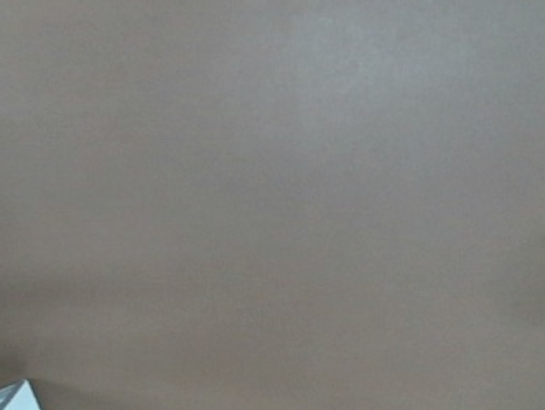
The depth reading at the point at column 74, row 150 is 0.632 meters.
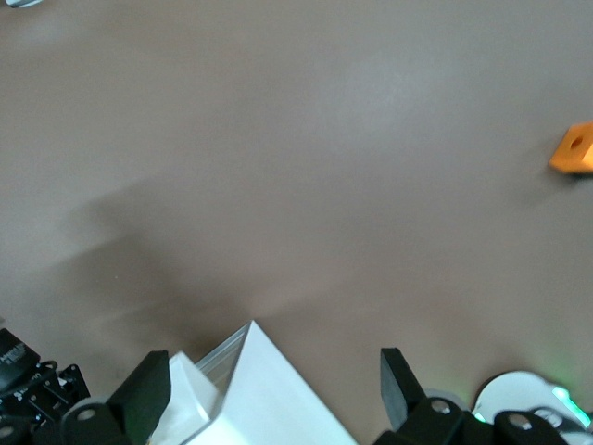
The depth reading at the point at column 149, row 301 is 0.644 meters.
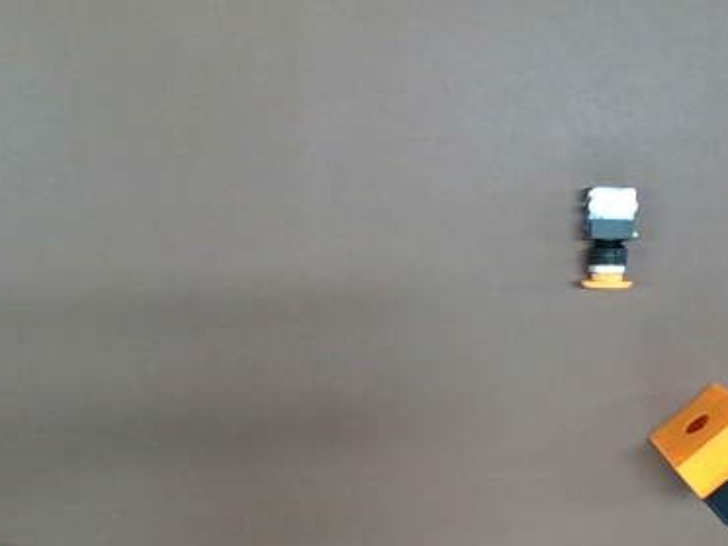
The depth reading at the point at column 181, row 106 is 0.609 meters.
